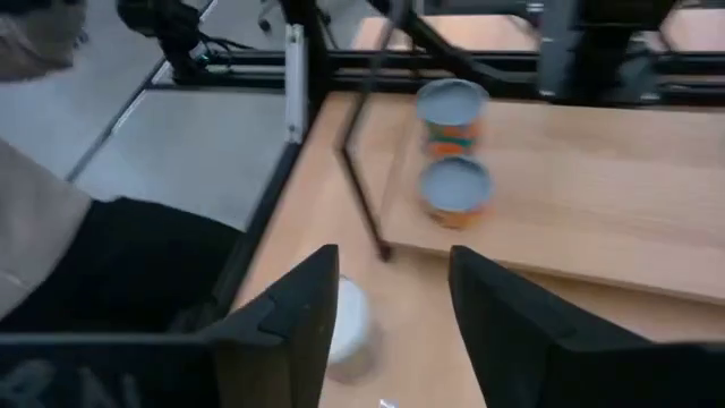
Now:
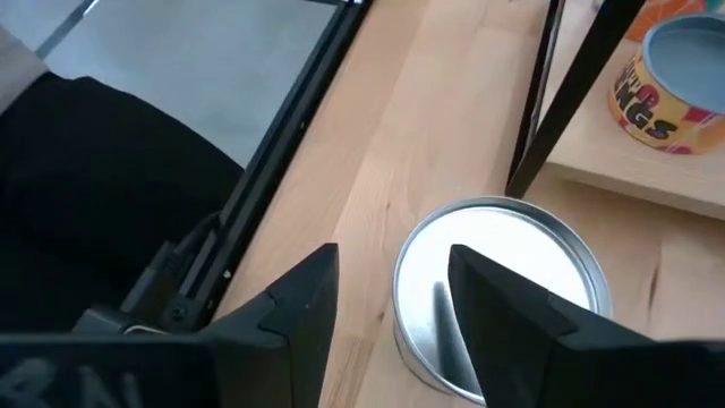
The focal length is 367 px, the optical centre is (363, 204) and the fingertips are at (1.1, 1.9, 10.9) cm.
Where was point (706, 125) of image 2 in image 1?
[456, 215]
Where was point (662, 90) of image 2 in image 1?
[426, 201]
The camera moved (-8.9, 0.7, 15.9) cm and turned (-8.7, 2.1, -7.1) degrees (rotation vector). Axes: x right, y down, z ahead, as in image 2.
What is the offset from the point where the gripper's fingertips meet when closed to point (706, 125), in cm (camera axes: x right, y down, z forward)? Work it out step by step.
Same point in image 1: (456, 215)
Lens distortion: small
With the camera's turn undone = (456, 215) rotated by (8.7, -2.1, 7.1) degrees = (444, 170)
Shift in x = 444 - 706 = -262 px
Pixels from centre = 444 - 363 = 81 px
Depth = (focal length · move right - pixels from centre · move ahead) / shift = (367 · (-8.9) - 81 · 15.9) / (-262) = (-3266.3 - 1287.9) / (-262) = -4554.2 / (-262) = 17.4 cm
Right of the camera ≈ 16.5 cm
Down from the camera ≈ -3.8 cm
Offset = (right, down, depth) - fingertips = (16.5, -3.8, 17.4) - (1.1, 1.9, 10.9) = (15.4, -5.7, 6.5) cm
Between the fingers? no
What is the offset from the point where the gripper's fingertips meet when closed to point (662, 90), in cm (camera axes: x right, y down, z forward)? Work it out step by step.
Same point in image 1: (426, 201)
Lens distortion: small
With the camera's turn undone = (426, 201) rotated by (8.7, -2.1, 7.1) degrees = (416, 152)
Shift in x = 416 - 662 = -246 px
Pixels from centre = 416 - 363 = 53 px
Depth = (focal length · move right - pixels from centre · move ahead) / shift = (367 · (-8.9) - 53 · 15.9) / (-246) = (-3266.3 - 842.7) / (-246) = -4109 / (-246) = 16.7 cm
Right of the camera ≈ 13.8 cm
Down from the camera ≈ -5.3 cm
Offset = (right, down, depth) - fingertips = (13.8, -5.3, 16.7) - (1.1, 1.9, 10.9) = (12.7, -7.2, 5.8) cm
Between the fingers? no
